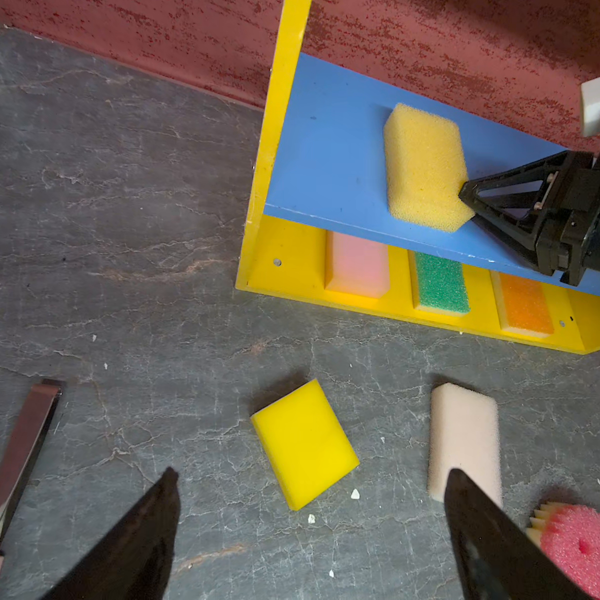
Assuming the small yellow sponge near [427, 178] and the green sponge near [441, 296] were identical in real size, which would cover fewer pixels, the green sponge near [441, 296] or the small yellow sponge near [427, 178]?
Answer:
the green sponge
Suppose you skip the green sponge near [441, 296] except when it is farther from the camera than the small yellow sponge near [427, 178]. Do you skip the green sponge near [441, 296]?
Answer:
no
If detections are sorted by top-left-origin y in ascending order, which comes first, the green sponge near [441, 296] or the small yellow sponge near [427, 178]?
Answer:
the small yellow sponge
